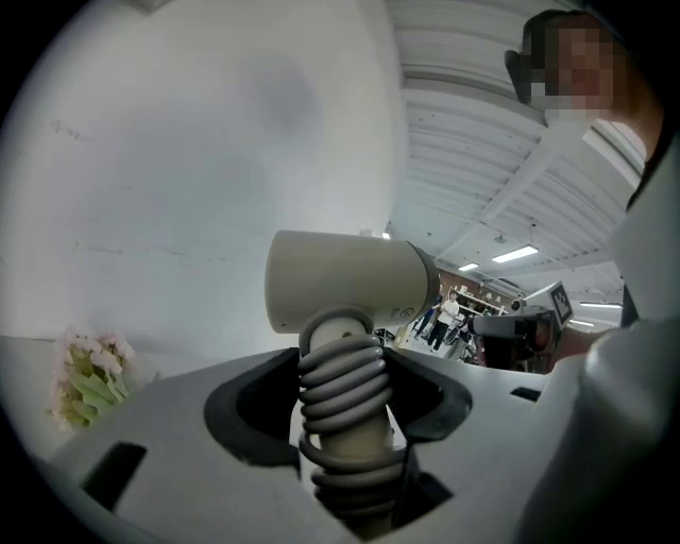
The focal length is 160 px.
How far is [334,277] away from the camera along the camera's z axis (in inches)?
4.14

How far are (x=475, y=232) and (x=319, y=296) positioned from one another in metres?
3.873

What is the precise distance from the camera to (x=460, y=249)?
154.78 inches

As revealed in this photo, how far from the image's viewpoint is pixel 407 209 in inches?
127.97

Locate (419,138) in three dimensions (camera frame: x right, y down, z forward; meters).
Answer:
(0.879, -1.493, 1.403)

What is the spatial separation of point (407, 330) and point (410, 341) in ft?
3.243

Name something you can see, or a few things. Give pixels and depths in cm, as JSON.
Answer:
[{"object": "hair dryer", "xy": [340, 282], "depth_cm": 10.5}]

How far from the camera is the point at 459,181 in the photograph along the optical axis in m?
1.726

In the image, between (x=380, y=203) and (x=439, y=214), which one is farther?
(x=439, y=214)

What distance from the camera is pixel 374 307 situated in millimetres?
107

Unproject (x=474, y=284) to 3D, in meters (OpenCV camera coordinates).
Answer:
(4.876, 0.504, 4.886)

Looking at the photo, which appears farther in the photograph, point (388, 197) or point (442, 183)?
point (442, 183)

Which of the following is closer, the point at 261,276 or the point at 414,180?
the point at 261,276

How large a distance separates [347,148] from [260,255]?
580 mm

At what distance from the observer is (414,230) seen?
13.755 feet

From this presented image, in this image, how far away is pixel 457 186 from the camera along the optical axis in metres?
1.849

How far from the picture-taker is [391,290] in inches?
4.22

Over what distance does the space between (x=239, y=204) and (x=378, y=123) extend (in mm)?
948
